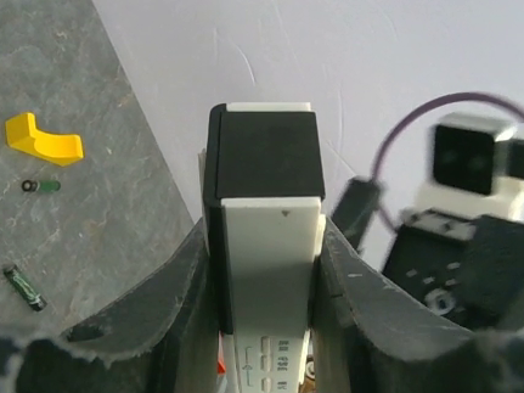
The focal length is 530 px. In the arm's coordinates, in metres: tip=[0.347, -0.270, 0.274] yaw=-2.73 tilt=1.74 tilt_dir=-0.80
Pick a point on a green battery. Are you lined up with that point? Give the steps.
Green battery: pixel (12, 270)
Going straight down, the gripper lands: left of the image
Error right in the image ~ 0.070 m
Error up in the image ~ 0.201 m
Image right, in the arm's axes = (cos(yaw), sin(yaw)) = (cos(-2.73), sin(-2.73)) = (-0.916, -0.400)
Image up, in the arm's axes = (-sin(yaw), cos(yaw)) = (0.400, -0.916)
Move = error right * image right + error up * image up = 0.070 * (-0.916, -0.400) + 0.201 * (0.400, -0.916) = (0.016, -0.212) m
Goal = tip + move = (0.347, -0.270) + (0.016, -0.212) = (0.363, -0.482) m
Distance to move = sqrt(0.016**2 + (-0.212)**2) = 0.213 m
Lined up (within 0.02 m)? 0.213 >= 0.02, so no
